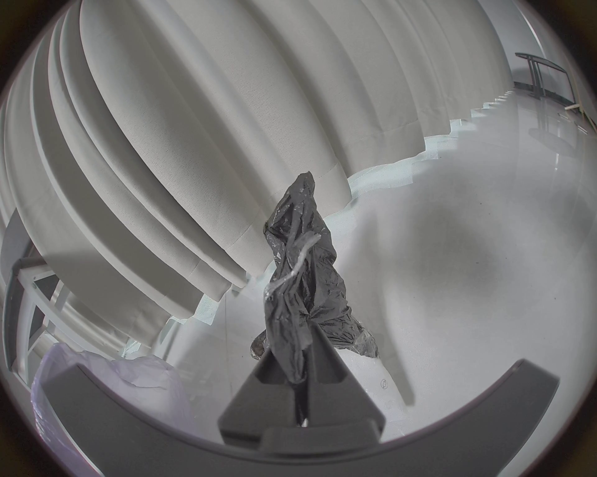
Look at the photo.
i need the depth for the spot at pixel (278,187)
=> 12.3 inches.
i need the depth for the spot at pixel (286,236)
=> 3.4 inches.
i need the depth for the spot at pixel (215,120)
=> 8.9 inches.
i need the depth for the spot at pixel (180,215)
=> 8.1 inches.
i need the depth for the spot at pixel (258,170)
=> 11.5 inches.
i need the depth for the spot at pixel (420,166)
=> 13.1 inches.
